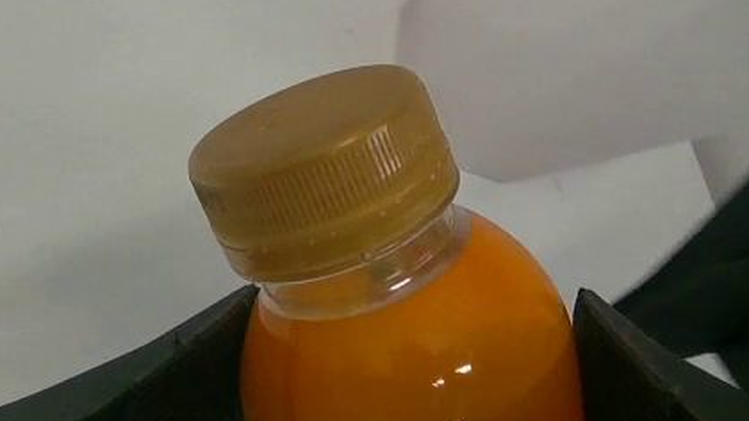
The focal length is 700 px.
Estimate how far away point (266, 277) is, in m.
0.107
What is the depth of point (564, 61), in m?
0.386
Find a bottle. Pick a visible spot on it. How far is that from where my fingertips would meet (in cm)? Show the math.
Where the fingertips would meet: pixel (415, 302), depth ≈ 14.9 cm
Bottle: pixel (414, 409), depth ≈ 10.4 cm
Ahead = object depth - fingertip depth = 10.4 - 14.9 = -4.5 cm
Right of the fingertips ≈ 0.2 cm
Down from the fingertips ≈ 1.1 cm
Total distance = √(ahead² + right² + down²) = √((-4.5)² + 0.2² + 1.1²) = 4.6 cm
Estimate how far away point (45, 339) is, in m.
0.316
